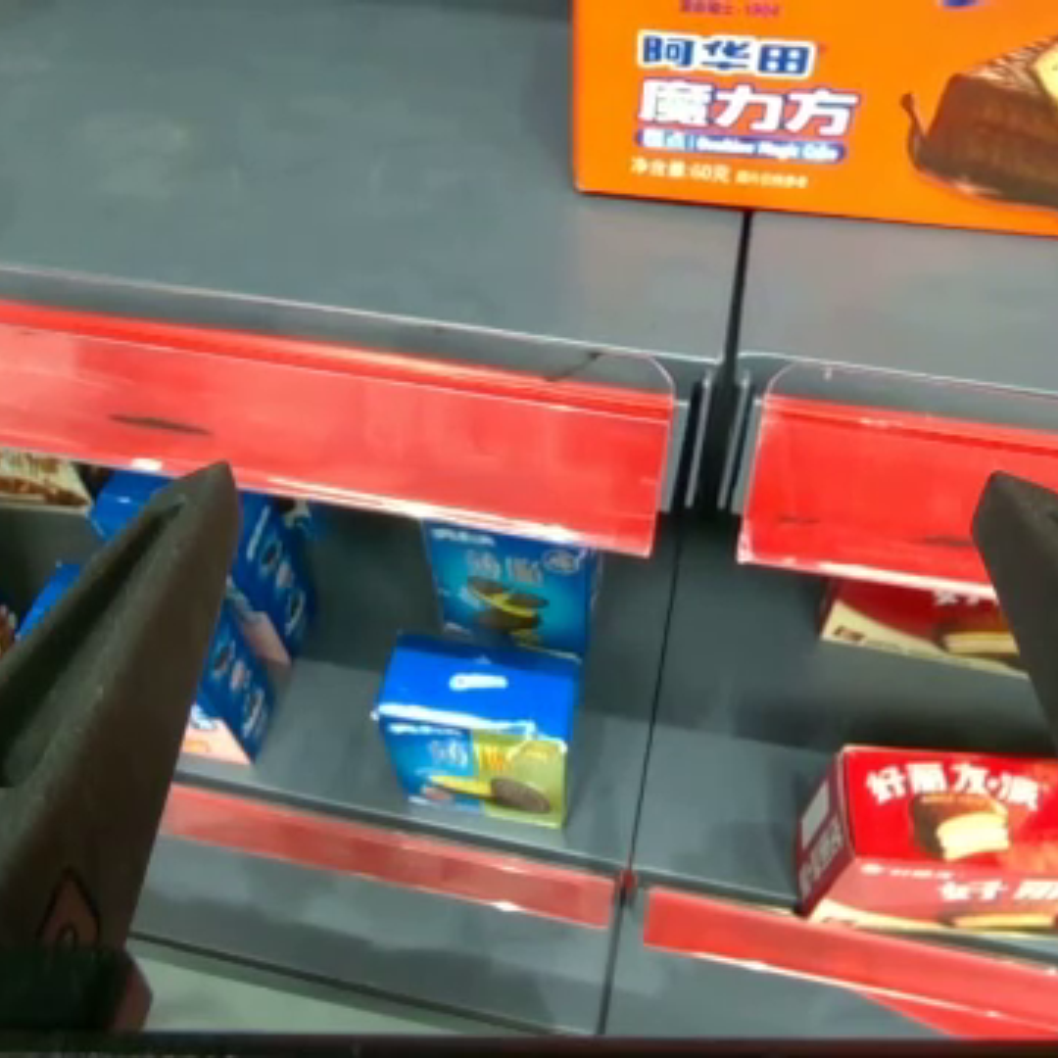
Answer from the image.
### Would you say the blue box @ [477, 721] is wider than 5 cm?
yep

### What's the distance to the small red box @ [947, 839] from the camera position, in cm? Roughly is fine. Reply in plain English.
The small red box @ [947, 839] lies at roughly 45 cm from the camera.

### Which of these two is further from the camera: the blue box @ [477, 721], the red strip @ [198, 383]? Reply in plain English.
Ranking the blue box @ [477, 721] and the red strip @ [198, 383] by depth, the farther comes out as the blue box.

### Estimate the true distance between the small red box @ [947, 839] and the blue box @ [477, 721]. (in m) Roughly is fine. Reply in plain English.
A straight line from the small red box @ [947, 839] to the blue box @ [477, 721] would be 0.23 m long.

